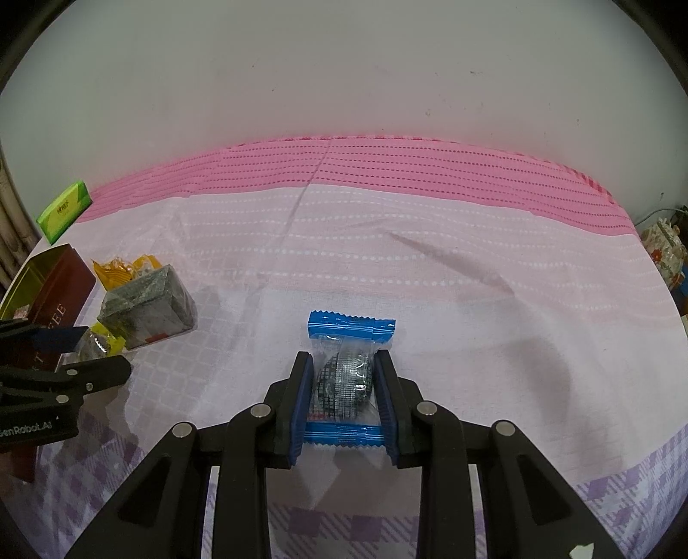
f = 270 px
nearer the camera? the spot at pixel column 257, row 473 or the spot at pixel column 441, row 254
=> The spot at pixel column 257, row 473
i need the depth for the spot at pixel column 497, row 180
=> 24.1 cm
Give the depth of the spot at pixel column 236, row 162 relative to the camera.
=> 29.6 cm
How far apart, point to point, are the spot at pixel column 441, row 254 and the spot at pixel column 257, row 473?
=> 16.1 cm
Is the spot at pixel column 518, row 195 or the spot at pixel column 283, row 233 the nearer one?
=> The spot at pixel column 283, row 233
how far away is the spot at pixel column 255, row 131 from the camera in this shot
=> 32.0 cm
